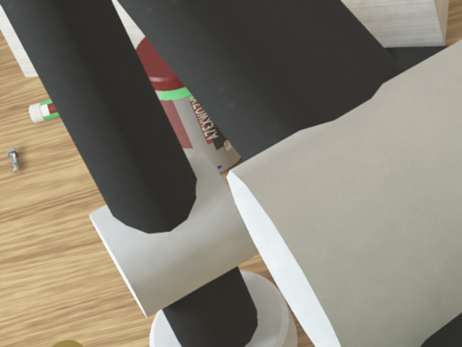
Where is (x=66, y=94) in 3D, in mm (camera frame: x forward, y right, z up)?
(923, -99, 48)

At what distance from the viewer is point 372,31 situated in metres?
1.269

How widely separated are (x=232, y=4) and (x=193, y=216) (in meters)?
0.487

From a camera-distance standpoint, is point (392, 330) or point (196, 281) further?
point (196, 281)

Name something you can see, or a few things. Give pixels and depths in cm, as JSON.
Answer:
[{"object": "bolt", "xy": [13, 157], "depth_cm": 131.0}]

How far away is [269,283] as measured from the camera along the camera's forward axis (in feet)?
3.666

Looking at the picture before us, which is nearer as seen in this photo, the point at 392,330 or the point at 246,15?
the point at 392,330

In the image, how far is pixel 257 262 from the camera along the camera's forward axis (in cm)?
117.6

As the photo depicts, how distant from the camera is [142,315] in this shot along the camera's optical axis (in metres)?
1.173

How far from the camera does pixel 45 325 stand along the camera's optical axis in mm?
1192

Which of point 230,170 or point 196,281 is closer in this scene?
point 230,170

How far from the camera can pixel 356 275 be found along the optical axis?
449 mm

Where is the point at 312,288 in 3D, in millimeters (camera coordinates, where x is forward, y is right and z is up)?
(447, 24, -34)

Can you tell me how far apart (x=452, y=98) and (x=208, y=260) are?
0.545m

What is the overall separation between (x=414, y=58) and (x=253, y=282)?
26.0 cm

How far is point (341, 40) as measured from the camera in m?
0.498

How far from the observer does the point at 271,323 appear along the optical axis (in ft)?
3.584

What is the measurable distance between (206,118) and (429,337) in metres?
0.731
